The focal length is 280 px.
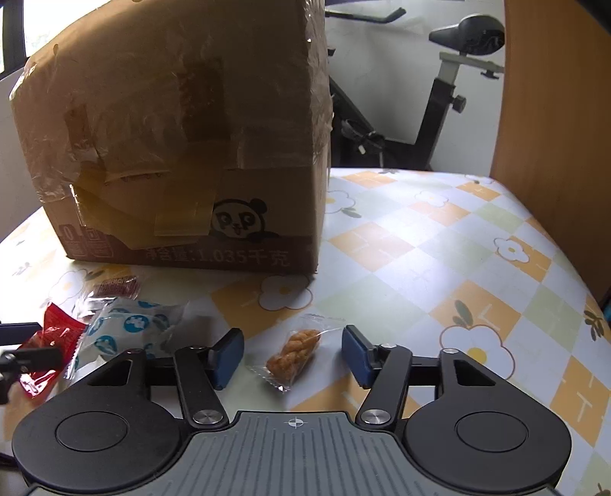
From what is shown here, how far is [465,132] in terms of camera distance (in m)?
0.853

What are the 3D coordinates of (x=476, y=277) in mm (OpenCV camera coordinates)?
(149, 10, 203)

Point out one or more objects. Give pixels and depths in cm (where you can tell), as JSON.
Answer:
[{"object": "clear-wrapped twisted orange snack", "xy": [296, 349]}, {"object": "box", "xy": [172, 153], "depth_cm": 16.0}, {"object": "white packet", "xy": [126, 328], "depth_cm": 14.6}, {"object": "red packet", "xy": [57, 332]}, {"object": "exercise bike", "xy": [439, 95], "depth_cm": 63.7}, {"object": "wooden panel", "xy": [554, 115]}]

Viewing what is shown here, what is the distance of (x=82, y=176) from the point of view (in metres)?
0.175

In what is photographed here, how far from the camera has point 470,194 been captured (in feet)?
1.052

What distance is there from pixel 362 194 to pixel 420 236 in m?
0.099

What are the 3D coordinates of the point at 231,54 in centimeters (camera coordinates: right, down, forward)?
(-3.5, -11.3, 11.9)

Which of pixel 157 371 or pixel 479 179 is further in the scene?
pixel 479 179

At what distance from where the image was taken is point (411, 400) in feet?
0.435

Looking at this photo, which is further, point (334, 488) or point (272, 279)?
point (272, 279)

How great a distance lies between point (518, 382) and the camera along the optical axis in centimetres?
12.7

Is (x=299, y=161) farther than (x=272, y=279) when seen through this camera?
No

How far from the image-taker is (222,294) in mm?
211

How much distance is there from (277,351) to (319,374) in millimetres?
30

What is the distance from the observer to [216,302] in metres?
0.205

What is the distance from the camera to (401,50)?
848 millimetres

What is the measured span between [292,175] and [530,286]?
22.0 cm

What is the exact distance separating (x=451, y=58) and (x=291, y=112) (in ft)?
2.508
